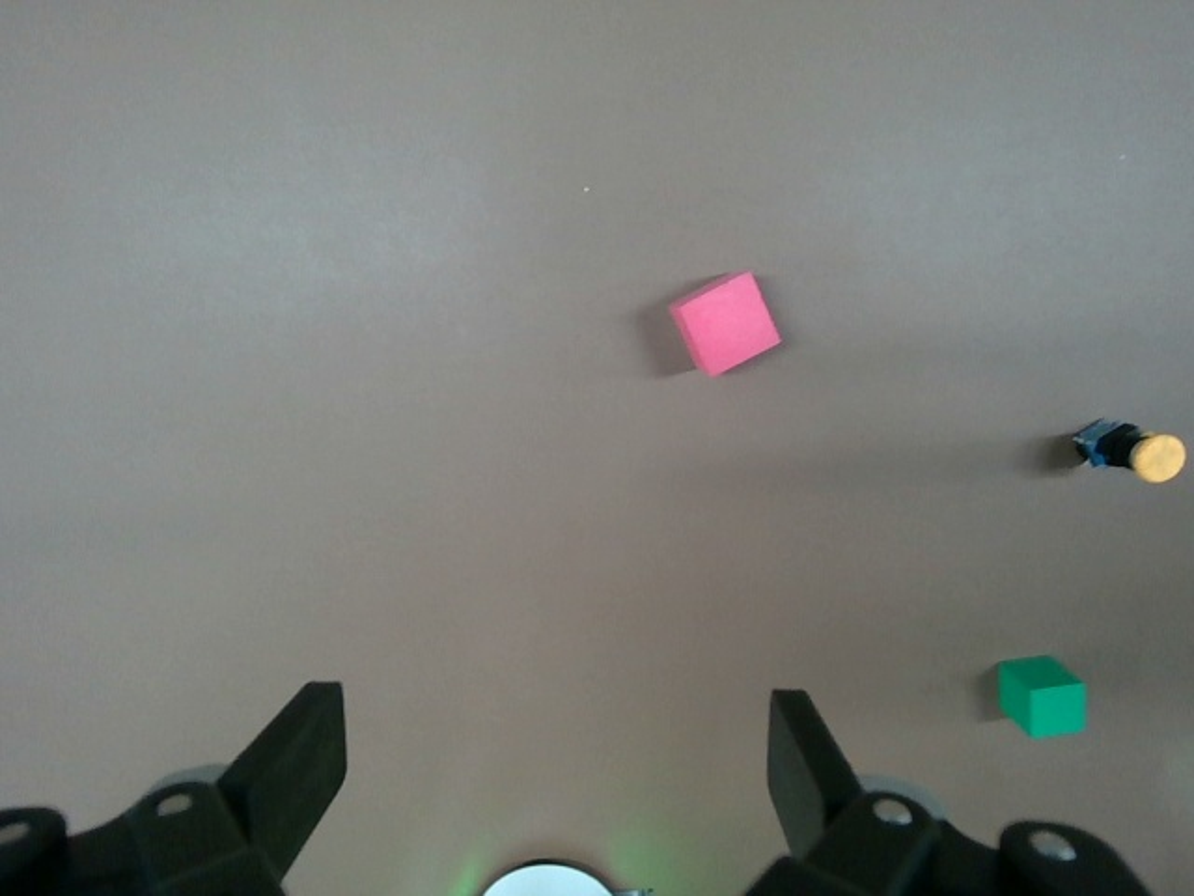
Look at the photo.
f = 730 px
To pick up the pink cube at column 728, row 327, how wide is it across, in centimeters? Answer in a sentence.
To fit around the pink cube at column 728, row 327, the fingers should spread 6.3 centimeters.

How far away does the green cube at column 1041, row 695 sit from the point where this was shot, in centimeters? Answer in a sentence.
The estimated depth of the green cube at column 1041, row 695 from the camera is 63.4 centimeters.

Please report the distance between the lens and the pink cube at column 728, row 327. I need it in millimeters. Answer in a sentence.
The range from the camera to the pink cube at column 728, row 327 is 541 millimeters.

